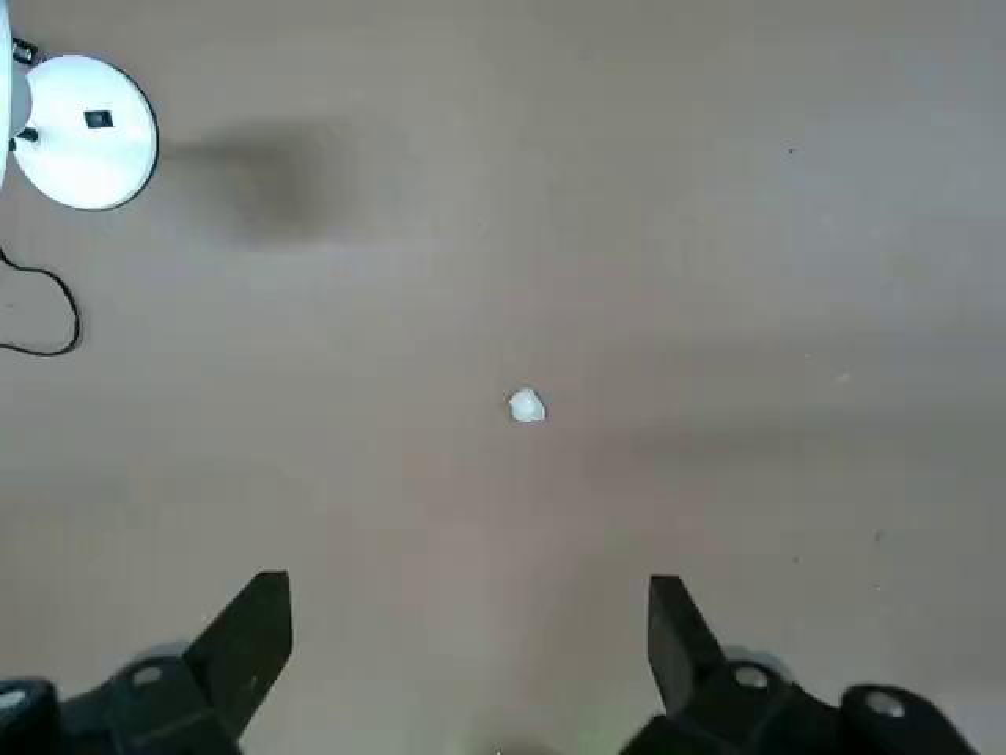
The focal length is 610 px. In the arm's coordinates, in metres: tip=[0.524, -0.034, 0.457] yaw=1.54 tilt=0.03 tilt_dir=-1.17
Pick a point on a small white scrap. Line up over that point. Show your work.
Small white scrap: at (525, 405)
Spot straight below the gripper: (517, 373)
Error right in the image ≈ 0.008 m
Error up in the image ≈ -0.030 m
Image right, in the arm's axes = (cos(yaw), sin(yaw)) = (cos(1.54), sin(1.54)) = (0.031, 1.000)
Image up, in the arm's axes = (-sin(yaw), cos(yaw)) = (-1.000, 0.031)
Move = error right × image right + error up × image up = 0.008 × (0.031, 1.000) + (-0.030) × (-1.000, 0.031) = (0.030, 0.007) m
Goal = tip + move = (0.524, -0.034) + (0.030, 0.007) = (0.554, -0.027) m
Length of the move = √(0.030² + 0.007²) = 0.031 m
Lined up already (within 0.02 m)? 0.031 ≥ 0.02, so no
